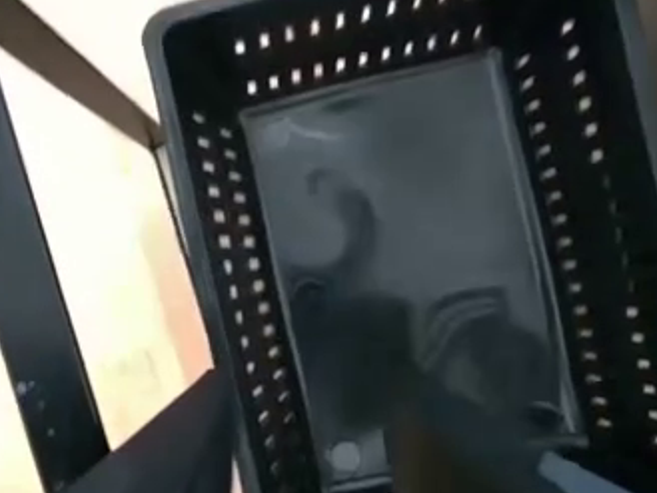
### In the photo, does the black basket located at <422, 260> appear to the left of the hand? Return a boolean.
false

### How far in the gripper's pointing direction does the black basket located at <422, 260> lie beyond the fingertips? Use metres.
It's 0.111 m.

